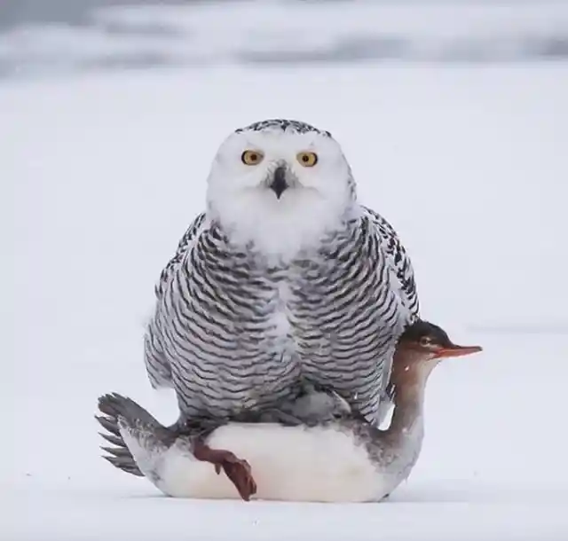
Estimate depth: the merganser duck.
236 centimeters
Give me the depth of the surface at (x=351, y=392).
246 centimeters
How far off is the snowy owl from whoever took this picture?
235 centimeters
Tell me the distance from the viewpoint to the surface at (x=202, y=357).
239 centimeters
Report the depth value at the surface at (x=271, y=239).
232 centimeters
